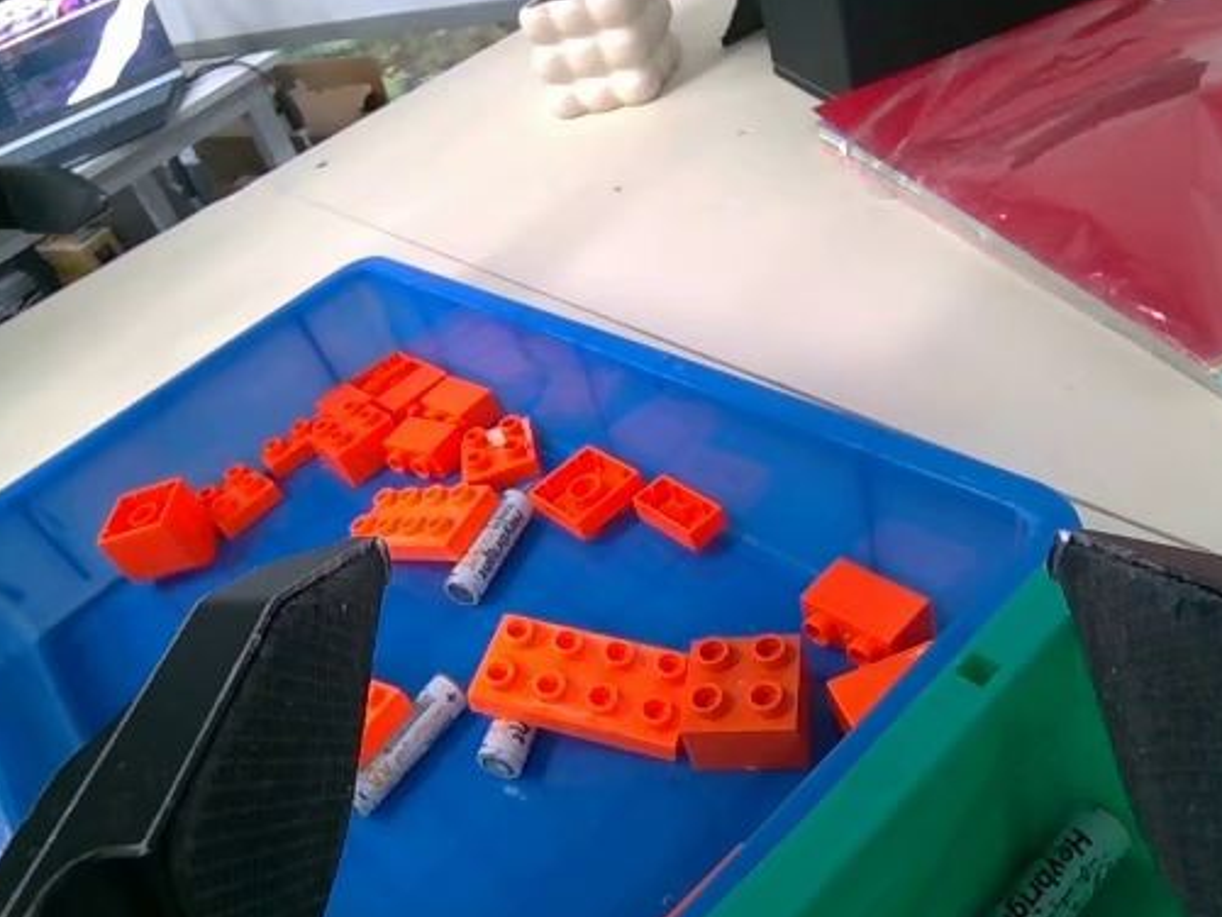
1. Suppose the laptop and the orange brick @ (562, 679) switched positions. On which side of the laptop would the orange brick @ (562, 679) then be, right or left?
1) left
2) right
1
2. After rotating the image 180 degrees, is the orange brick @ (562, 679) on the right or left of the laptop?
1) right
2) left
2
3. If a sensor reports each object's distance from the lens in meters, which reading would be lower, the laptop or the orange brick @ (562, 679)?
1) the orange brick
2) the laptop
1
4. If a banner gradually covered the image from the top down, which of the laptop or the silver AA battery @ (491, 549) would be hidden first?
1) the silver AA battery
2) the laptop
2
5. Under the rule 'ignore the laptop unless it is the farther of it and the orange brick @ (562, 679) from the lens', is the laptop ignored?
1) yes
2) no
2
